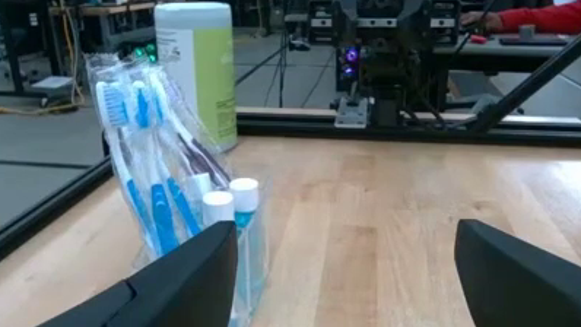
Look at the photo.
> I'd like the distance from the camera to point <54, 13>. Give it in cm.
about 442.5 cm
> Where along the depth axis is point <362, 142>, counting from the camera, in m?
about 0.736 m
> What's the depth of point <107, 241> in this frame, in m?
about 0.474 m
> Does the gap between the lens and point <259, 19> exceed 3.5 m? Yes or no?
yes
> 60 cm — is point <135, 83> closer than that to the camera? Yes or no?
yes
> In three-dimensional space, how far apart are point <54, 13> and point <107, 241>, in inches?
about 184.5 in
